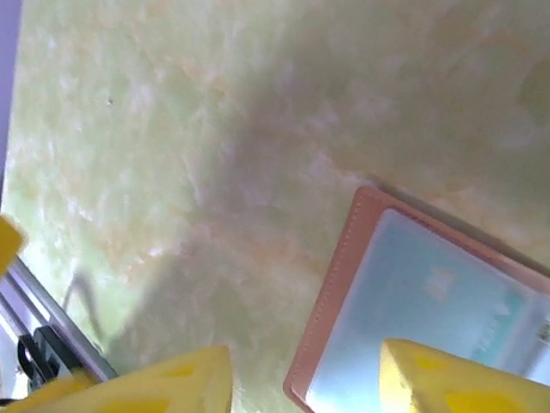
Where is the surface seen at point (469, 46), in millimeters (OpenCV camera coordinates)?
(68, -56, 156)

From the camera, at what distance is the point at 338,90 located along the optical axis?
7.67 inches

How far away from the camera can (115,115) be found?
12.65 inches

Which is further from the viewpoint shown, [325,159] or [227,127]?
[227,127]

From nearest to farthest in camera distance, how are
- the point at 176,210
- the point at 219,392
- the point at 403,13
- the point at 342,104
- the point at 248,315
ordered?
the point at 219,392
the point at 403,13
the point at 342,104
the point at 248,315
the point at 176,210

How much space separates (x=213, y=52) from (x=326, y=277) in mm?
133

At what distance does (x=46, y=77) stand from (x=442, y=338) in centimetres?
37.7

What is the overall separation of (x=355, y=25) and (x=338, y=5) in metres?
0.013

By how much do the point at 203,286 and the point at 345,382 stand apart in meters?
0.099

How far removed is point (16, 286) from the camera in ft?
1.536

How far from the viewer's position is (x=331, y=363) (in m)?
0.206

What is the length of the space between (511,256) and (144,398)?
0.413 feet

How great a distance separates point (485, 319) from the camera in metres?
0.159

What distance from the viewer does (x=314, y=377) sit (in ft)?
0.700

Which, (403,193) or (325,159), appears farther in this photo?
(325,159)

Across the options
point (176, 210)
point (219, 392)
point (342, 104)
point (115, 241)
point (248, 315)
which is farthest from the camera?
point (115, 241)

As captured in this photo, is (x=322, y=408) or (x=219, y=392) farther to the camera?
(x=322, y=408)

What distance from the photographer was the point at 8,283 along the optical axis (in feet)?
1.557

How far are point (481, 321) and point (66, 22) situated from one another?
1.198 feet

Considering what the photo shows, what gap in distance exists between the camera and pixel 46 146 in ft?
1.324

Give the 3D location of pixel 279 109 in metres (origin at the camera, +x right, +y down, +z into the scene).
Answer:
(0.002, -0.046, 0.218)

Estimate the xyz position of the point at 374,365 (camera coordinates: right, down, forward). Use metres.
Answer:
(0.040, 0.065, 0.191)

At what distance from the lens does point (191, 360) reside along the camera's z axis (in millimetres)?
86
